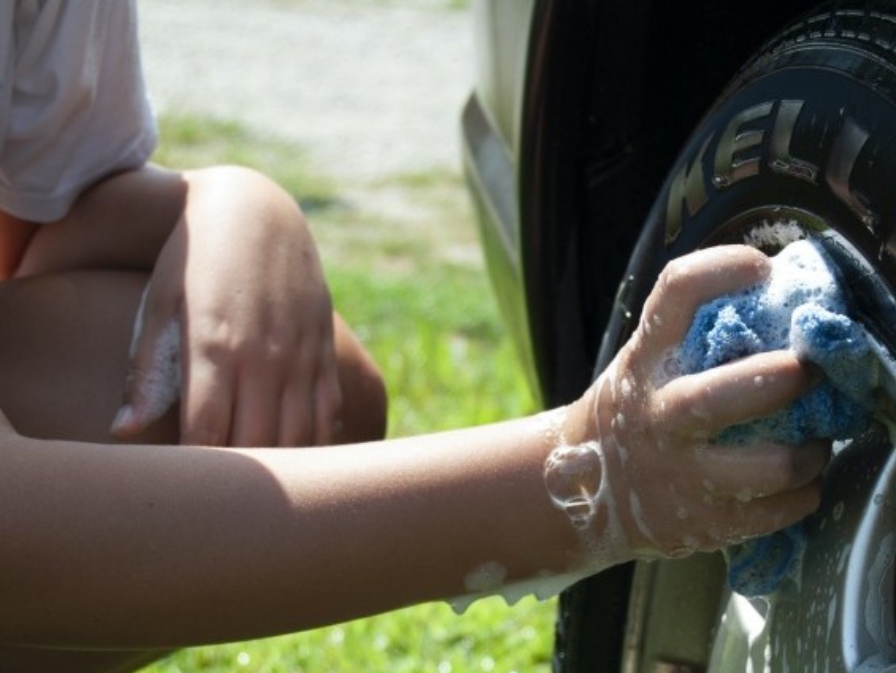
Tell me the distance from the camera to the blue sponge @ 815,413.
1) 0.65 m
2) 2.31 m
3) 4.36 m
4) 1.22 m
4
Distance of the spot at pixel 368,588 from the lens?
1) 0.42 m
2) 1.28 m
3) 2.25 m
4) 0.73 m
2
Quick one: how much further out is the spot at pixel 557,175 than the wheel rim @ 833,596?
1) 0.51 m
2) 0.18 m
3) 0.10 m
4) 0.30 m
4
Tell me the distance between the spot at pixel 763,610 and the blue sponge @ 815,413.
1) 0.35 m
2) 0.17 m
2
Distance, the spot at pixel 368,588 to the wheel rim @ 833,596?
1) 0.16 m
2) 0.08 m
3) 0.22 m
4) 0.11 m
3
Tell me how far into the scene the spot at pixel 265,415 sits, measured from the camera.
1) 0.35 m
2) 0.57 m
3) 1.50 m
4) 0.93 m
3
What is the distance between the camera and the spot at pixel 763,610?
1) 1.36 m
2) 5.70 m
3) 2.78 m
1
